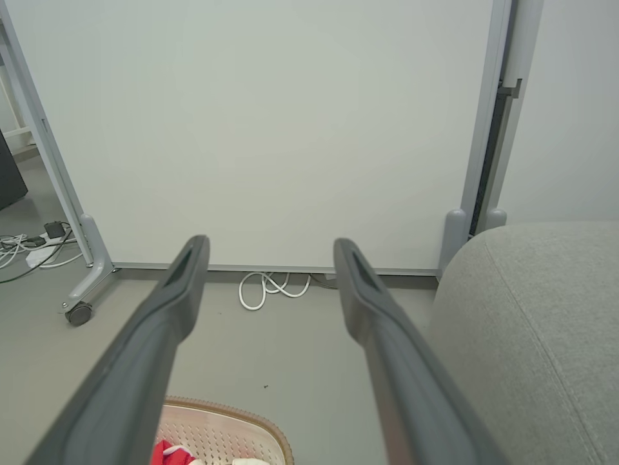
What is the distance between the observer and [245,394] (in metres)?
0.62

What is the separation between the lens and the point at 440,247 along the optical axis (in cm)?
79.2

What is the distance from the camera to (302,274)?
0.95m

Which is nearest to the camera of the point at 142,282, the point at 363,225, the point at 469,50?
the point at 469,50

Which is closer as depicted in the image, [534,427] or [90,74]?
[534,427]

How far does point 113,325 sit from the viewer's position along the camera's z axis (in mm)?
786

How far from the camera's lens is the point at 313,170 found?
0.72 metres

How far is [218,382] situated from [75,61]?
0.76 meters

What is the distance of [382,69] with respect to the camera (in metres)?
0.61

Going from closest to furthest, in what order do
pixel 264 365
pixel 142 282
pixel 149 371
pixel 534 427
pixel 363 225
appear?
1. pixel 149 371
2. pixel 534 427
3. pixel 264 365
4. pixel 363 225
5. pixel 142 282

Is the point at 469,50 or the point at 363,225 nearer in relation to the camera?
the point at 469,50

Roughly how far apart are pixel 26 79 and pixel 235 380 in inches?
33.09

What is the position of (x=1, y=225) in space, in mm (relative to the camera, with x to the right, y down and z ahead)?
(-1566, -38, 1409)

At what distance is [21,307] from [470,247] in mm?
1182

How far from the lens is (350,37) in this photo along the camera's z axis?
1.914ft

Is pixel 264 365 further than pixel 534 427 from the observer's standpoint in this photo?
Yes

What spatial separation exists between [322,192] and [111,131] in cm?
52.4

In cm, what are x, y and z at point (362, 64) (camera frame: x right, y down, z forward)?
(9.9, -31.7, 60.4)

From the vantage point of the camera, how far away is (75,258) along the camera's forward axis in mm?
1084

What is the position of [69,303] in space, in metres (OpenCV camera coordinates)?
(-0.639, 0.191, 0.768)

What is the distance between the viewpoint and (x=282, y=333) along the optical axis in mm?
756

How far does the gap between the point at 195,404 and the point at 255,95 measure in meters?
0.57

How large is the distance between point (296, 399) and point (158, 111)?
0.68m
